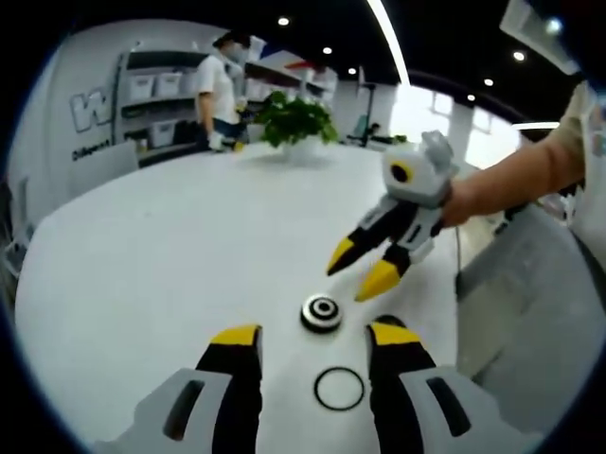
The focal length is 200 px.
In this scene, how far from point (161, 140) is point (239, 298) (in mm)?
2218

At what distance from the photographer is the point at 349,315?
8.25 inches

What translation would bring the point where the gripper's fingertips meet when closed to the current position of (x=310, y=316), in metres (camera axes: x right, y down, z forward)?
(-0.004, 0.022, 0.069)

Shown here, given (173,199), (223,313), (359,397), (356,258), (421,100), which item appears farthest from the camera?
(421,100)

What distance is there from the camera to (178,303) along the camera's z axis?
188 mm

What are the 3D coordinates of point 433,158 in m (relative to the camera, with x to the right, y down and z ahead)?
(0.127, -0.078, 0.171)

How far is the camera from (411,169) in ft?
0.60

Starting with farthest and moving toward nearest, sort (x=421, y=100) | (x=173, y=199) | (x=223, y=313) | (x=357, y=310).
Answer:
(x=421, y=100) → (x=173, y=199) → (x=357, y=310) → (x=223, y=313)

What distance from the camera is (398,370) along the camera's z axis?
6.1 centimetres

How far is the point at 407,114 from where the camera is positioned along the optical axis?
3815mm

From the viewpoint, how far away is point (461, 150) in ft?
11.57

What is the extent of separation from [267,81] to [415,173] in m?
3.18

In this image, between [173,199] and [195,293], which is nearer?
[195,293]

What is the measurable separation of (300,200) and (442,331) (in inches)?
15.17

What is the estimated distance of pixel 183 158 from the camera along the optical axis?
2.723ft

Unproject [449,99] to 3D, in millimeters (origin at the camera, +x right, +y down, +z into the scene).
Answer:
(3301, -3192, 3146)

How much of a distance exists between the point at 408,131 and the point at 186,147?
4.58m

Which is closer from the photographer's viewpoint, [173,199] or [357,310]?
[357,310]

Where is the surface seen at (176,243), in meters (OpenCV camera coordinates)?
(-0.218, 0.016, 0.278)

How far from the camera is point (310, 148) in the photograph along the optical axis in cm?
77.9

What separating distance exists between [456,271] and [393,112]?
16.529ft

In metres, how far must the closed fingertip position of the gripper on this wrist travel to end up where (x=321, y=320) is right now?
0.07

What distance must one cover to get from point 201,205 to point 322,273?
0.31m

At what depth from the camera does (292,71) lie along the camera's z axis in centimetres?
259.5

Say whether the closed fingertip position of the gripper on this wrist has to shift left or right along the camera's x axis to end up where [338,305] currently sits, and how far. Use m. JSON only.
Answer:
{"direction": "right", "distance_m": 0.026}

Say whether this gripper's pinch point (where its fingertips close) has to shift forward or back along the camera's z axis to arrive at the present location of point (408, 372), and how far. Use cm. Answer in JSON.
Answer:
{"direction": "back", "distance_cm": 5.8}

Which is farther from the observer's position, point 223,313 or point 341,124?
point 341,124
